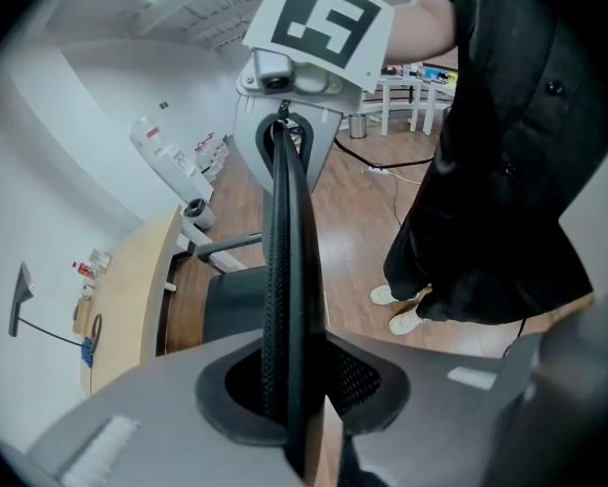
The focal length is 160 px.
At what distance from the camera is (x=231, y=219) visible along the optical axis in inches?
63.21

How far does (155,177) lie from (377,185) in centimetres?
215.4

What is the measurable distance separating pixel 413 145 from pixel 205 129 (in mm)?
3644

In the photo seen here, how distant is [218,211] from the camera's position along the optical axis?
1.751 m

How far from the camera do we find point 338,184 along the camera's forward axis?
1.466m

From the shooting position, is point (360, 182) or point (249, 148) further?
point (360, 182)

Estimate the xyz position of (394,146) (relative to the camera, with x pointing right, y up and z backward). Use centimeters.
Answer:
(111.1, 119.3, -162.4)

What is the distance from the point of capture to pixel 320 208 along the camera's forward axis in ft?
4.468

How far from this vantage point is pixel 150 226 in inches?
22.84

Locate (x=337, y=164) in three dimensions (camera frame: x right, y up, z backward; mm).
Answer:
(377, 883, -1638)

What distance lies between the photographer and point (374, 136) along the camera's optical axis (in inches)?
71.48

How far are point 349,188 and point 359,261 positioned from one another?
0.738 meters

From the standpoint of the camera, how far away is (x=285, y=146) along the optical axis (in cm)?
12.6

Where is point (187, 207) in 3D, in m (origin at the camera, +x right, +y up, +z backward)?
(-1.272, 0.409, -1.458)

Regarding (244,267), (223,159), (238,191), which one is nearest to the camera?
(244,267)

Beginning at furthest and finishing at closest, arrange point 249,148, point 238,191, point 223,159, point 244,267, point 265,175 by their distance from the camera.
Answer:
point 223,159 > point 238,191 > point 244,267 > point 265,175 > point 249,148

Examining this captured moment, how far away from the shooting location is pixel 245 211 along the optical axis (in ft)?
5.311

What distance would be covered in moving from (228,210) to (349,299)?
1589 millimetres

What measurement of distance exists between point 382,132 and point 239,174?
2078 millimetres

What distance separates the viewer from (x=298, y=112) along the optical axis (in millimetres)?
111

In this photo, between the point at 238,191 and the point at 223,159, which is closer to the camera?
the point at 238,191

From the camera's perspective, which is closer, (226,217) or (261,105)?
(261,105)

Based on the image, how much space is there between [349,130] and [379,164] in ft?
2.712
